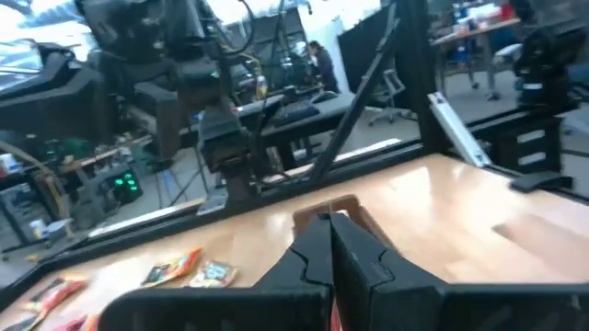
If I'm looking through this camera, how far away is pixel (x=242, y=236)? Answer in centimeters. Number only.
43.8

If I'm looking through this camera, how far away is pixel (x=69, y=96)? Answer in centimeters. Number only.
22.0

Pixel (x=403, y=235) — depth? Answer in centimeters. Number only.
32.5

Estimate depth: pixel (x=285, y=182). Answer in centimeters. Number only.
54.7

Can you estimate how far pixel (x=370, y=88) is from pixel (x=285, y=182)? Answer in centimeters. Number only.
22.0

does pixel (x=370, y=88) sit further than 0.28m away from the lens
Yes

